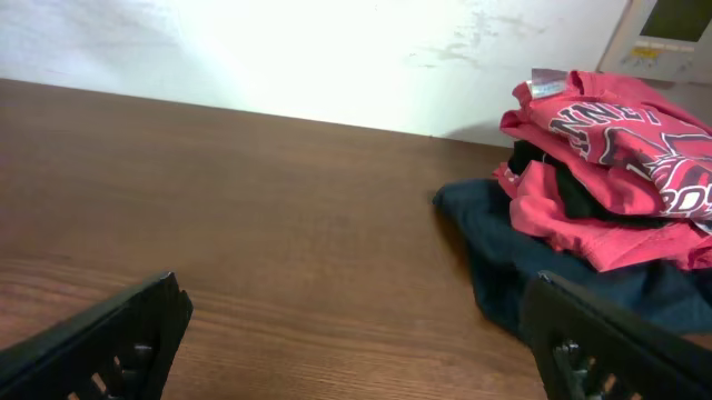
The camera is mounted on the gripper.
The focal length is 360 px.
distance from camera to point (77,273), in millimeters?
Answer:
301 mm.
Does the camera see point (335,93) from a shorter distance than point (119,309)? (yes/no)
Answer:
No.
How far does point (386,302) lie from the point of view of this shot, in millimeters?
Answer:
312 mm.
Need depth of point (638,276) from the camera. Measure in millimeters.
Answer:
295 mm.
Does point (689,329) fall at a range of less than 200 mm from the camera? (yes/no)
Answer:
No.
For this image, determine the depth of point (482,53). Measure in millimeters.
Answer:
537 mm.
